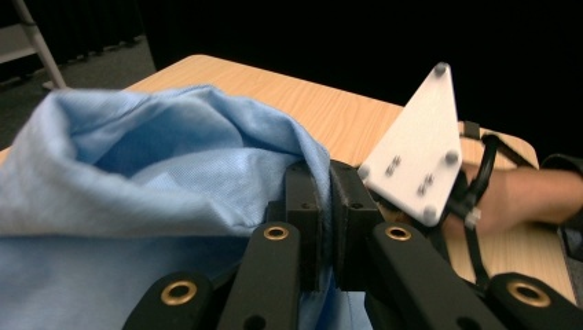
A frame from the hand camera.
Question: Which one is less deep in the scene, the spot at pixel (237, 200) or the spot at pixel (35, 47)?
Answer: spot at pixel (237, 200)

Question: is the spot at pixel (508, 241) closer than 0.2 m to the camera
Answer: No.

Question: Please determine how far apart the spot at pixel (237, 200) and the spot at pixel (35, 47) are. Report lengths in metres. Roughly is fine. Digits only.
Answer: 2.17

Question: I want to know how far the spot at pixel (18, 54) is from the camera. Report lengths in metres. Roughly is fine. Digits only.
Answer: 1.61

